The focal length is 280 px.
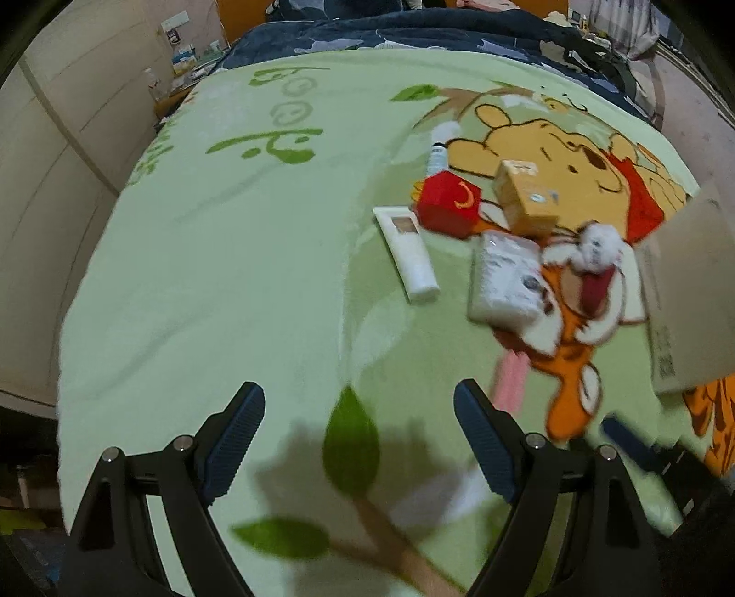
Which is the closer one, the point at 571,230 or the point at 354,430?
the point at 354,430

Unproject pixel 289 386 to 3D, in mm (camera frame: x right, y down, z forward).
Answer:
(-60, 68, 233)

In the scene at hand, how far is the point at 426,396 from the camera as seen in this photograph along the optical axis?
22.3 centimetres

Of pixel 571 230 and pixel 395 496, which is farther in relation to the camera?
pixel 571 230

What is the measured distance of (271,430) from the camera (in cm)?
22.0

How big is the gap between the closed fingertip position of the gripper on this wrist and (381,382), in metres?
0.106

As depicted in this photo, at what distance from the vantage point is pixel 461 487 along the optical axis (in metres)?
0.190

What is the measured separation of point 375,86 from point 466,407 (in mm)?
552

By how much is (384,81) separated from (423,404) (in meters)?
0.554

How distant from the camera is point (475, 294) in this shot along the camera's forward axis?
0.769 feet

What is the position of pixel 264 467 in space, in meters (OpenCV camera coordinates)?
(-0.083, 0.139, 0.208)

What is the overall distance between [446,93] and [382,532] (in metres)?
0.625

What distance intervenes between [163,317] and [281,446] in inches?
7.54

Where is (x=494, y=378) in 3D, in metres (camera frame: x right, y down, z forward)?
(0.118, 0.062, 0.223)

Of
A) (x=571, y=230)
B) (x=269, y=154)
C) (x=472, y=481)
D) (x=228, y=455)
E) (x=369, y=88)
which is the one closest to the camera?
(x=228, y=455)

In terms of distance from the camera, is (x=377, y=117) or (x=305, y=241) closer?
(x=305, y=241)

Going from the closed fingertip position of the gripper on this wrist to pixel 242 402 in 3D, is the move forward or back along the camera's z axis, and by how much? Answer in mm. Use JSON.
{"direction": "back", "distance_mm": 31}

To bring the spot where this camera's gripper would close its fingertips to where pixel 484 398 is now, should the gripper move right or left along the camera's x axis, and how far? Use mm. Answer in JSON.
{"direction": "right", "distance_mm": 49}

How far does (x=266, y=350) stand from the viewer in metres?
0.244

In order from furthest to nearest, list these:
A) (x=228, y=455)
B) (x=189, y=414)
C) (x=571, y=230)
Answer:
(x=571, y=230)
(x=189, y=414)
(x=228, y=455)

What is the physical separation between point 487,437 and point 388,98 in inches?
19.89

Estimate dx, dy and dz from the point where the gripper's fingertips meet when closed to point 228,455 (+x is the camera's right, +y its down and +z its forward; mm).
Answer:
(-44, 15, -51)

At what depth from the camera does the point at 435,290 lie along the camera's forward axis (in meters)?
0.241

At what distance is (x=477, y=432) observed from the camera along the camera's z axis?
93mm

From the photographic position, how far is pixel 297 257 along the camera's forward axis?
0.277 meters

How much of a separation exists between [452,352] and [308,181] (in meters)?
0.254

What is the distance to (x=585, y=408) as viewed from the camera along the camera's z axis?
0.643 ft
